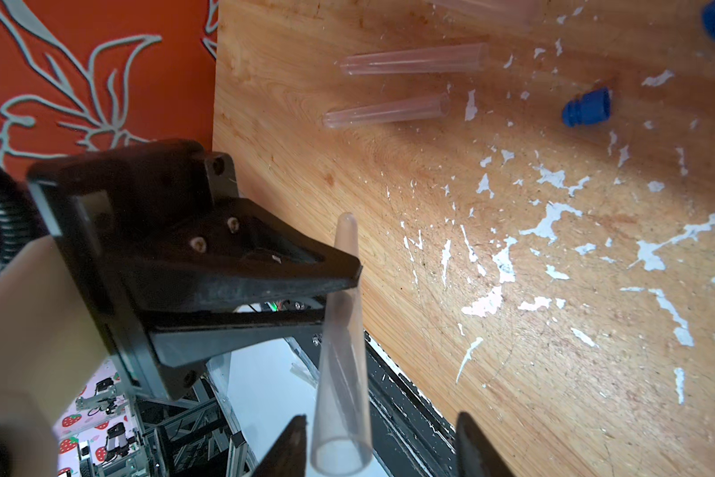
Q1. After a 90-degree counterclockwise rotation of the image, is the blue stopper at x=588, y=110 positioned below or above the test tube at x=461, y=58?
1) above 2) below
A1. 1)

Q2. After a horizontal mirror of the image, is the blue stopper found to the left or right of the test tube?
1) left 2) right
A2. 1)

